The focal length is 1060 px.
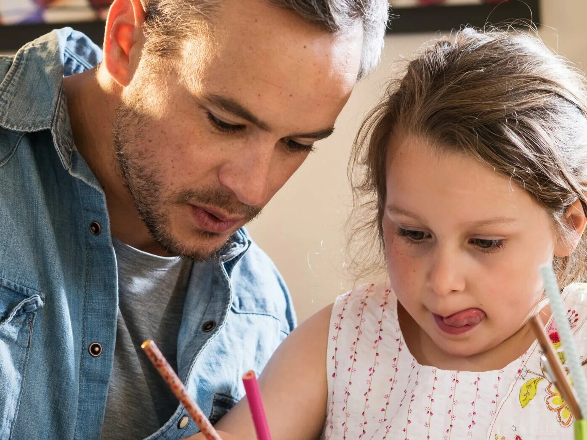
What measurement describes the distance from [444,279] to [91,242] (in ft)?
1.41

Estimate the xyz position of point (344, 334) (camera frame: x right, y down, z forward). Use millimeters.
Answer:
(62, 139, 1300)

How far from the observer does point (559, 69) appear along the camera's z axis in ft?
4.25

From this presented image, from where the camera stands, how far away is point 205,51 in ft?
3.85

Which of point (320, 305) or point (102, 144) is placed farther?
point (320, 305)

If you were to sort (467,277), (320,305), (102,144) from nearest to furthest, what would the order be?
(467,277) < (102,144) < (320,305)

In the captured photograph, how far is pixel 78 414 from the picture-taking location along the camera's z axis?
1.23 m

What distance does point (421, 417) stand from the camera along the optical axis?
1.21 m

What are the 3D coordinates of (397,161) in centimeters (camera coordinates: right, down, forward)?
(12, -7, 120)

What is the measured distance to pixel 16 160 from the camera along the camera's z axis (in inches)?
49.0

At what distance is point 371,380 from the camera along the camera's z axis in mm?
1266

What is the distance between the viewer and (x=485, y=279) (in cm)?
113

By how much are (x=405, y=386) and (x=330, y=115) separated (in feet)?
1.08

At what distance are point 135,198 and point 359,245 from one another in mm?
434

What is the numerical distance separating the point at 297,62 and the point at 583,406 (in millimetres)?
537

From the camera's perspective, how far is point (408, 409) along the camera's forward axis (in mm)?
1221

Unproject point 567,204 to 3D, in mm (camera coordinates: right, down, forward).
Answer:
(304, -18, 1198)

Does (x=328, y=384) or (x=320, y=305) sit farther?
(x=320, y=305)

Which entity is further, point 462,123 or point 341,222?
point 341,222

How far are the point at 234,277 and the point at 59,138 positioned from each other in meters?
0.33

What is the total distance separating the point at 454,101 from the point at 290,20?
207mm

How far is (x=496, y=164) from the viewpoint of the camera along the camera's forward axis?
45.2 inches

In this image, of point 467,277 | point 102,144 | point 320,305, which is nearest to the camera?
point 467,277
